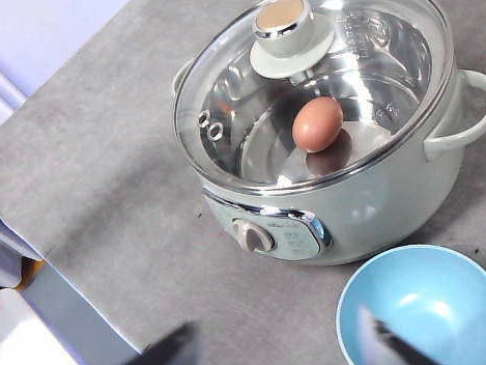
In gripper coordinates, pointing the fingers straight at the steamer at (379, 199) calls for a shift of 2.8 in right and 1.0 in down.
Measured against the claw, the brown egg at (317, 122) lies right.
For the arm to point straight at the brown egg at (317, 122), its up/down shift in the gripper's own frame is 0.7 in up.
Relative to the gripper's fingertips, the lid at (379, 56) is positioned 3.4 in right, 2.9 in up and 13.3 in forward.
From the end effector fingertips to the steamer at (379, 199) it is 9.1 in.
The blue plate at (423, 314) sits 11.0 in from the gripper's fingertips.
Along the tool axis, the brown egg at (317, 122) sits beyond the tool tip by 12.6 in.
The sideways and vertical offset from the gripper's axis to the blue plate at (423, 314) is 4.6 in right and 4.9 in down.
